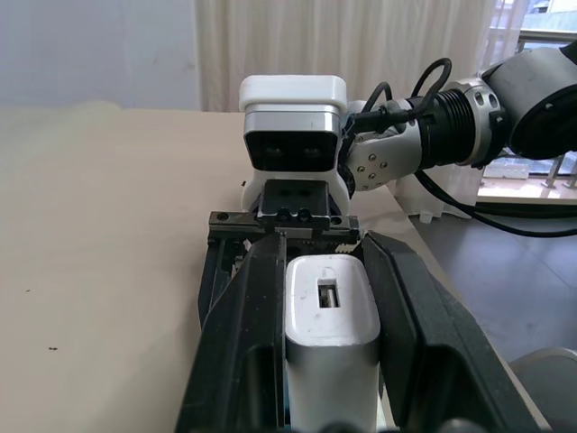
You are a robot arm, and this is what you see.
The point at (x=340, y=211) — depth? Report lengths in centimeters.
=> approx. 21.5 cm
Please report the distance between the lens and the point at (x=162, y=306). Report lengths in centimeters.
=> approx. 21.3 cm
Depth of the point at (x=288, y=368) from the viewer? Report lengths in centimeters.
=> approx. 7.7 cm
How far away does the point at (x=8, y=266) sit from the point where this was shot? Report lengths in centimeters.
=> approx. 23.8 cm
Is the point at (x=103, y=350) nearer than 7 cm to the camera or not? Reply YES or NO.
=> NO
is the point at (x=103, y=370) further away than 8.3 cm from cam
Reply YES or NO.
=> YES
